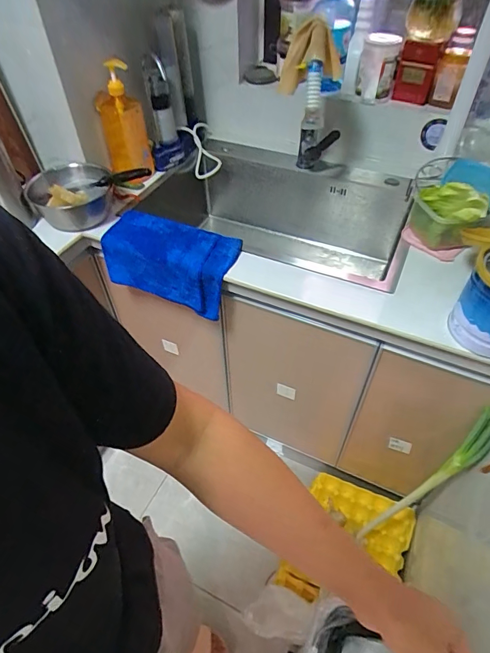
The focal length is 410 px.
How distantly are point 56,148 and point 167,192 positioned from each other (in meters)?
0.38

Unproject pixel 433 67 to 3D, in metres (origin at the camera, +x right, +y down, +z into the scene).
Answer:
(0.422, -0.581, 0.921)

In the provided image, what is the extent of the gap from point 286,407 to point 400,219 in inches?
21.86

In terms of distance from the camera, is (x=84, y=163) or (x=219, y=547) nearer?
(x=84, y=163)

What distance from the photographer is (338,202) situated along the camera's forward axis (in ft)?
3.50

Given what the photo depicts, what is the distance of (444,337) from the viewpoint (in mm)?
696

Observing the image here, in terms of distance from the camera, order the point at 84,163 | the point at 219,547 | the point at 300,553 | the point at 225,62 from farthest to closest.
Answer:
the point at 219,547 > the point at 225,62 > the point at 84,163 > the point at 300,553

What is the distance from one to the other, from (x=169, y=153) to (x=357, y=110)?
1.588ft

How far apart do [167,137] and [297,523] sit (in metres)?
0.97

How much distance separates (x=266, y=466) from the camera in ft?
1.16

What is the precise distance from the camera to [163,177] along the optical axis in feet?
3.52

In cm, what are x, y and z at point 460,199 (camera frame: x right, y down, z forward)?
(39.8, -23.5, 75.9)

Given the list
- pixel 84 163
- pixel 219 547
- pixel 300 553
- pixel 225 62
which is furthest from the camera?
pixel 219 547

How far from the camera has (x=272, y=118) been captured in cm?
105.8

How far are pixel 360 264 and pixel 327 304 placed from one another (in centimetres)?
38.9

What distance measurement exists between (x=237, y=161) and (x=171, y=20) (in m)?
0.34

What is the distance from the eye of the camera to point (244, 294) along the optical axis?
83.5 cm

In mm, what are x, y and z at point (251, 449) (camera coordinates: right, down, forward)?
(6, 106, 356)

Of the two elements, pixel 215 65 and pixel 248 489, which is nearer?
pixel 248 489

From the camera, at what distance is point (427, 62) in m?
0.94

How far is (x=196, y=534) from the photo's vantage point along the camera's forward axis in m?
1.21

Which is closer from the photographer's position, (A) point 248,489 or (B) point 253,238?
(A) point 248,489

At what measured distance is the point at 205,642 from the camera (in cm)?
102.4
